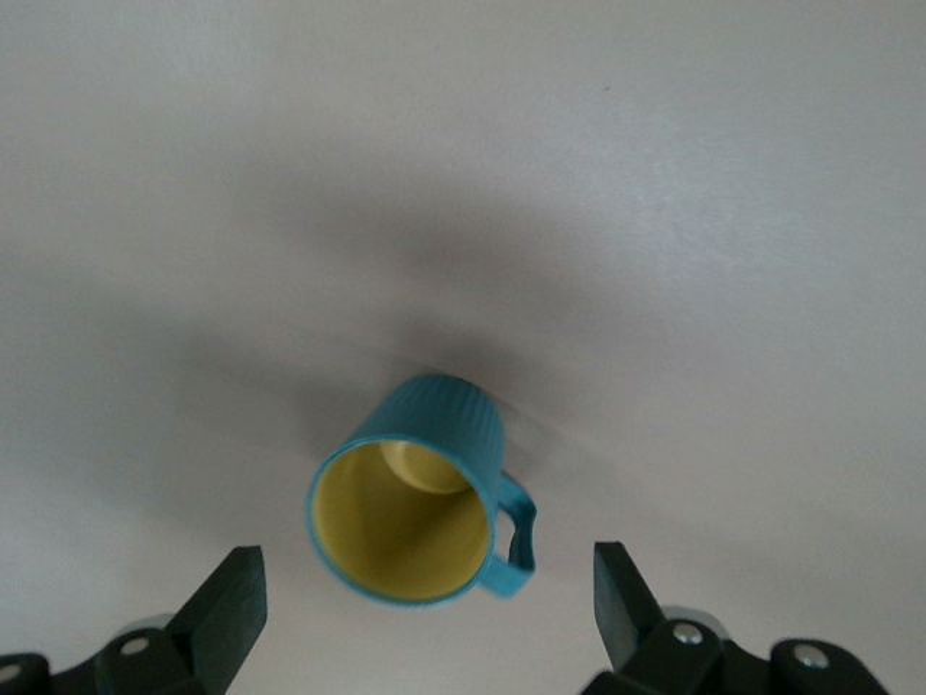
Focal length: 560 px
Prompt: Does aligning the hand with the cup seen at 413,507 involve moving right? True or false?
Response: false

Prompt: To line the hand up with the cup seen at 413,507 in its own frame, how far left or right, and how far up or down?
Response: left 1.8 cm, down 4.6 cm

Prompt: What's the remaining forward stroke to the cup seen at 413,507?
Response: 14.7 cm

